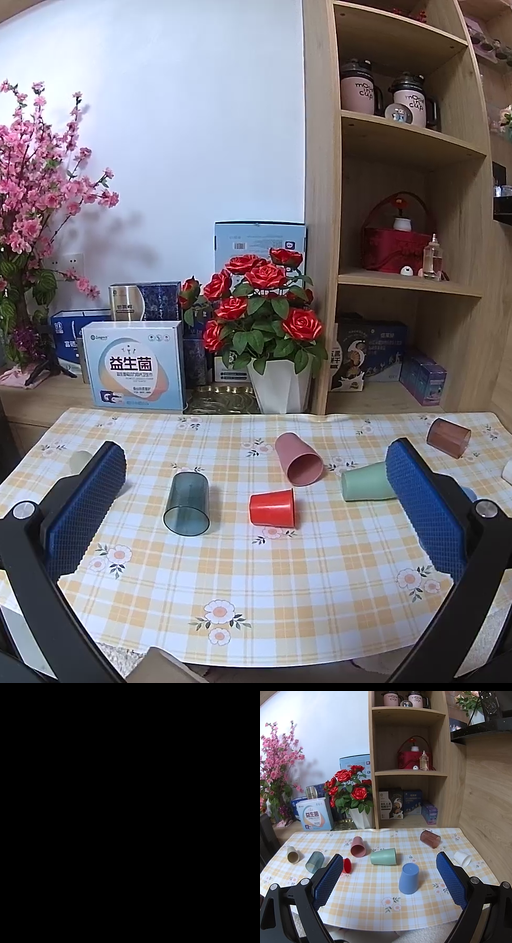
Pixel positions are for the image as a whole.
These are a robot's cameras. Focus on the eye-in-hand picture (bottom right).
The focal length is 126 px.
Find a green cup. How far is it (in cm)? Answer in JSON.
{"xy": [383, 856], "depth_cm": 49.0}
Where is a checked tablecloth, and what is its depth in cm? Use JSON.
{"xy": [370, 892], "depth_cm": 39.2}
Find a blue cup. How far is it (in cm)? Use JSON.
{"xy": [409, 878], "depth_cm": 34.9}
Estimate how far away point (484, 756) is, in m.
0.40
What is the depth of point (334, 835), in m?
0.74
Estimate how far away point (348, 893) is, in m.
0.38
